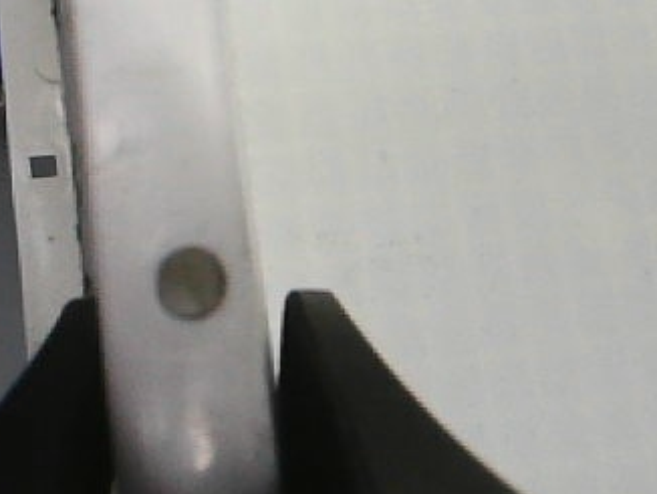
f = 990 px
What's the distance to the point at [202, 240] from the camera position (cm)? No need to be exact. approximately 9 cm
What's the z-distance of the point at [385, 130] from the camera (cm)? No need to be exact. approximately 33 cm
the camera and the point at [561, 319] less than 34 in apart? yes
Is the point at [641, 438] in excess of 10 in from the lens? yes
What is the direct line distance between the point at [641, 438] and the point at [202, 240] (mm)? approximately 295 mm
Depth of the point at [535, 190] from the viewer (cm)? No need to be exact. approximately 34 cm
